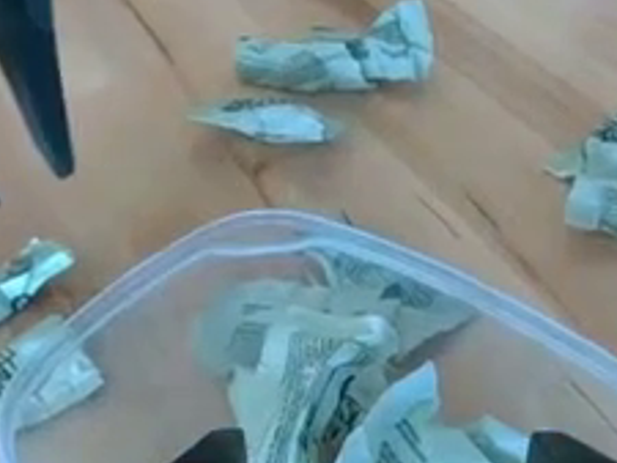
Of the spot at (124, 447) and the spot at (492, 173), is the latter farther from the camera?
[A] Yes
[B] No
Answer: A
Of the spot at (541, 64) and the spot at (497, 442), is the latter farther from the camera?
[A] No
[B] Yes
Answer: A
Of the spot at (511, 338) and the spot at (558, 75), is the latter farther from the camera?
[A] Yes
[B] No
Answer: A
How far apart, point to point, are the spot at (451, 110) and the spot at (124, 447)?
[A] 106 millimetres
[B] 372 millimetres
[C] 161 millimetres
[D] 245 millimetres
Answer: C
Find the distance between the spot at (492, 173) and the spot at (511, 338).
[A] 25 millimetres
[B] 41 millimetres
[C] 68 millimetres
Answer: C
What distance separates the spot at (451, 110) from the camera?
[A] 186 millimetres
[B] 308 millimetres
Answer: B
